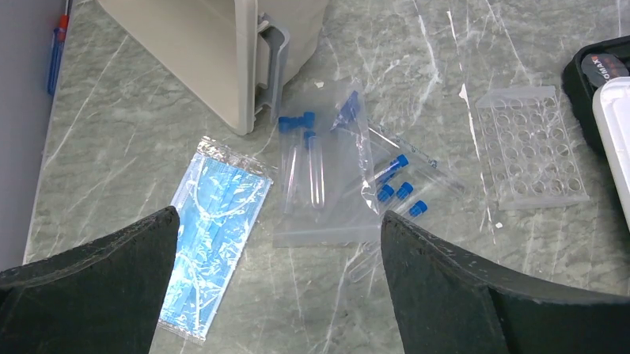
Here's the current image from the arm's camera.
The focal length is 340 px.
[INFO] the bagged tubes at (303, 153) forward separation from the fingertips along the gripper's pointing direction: 0.19 meters.
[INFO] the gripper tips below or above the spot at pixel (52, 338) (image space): Above.
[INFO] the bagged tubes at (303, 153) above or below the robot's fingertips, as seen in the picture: Above.
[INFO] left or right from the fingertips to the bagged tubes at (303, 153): Right.
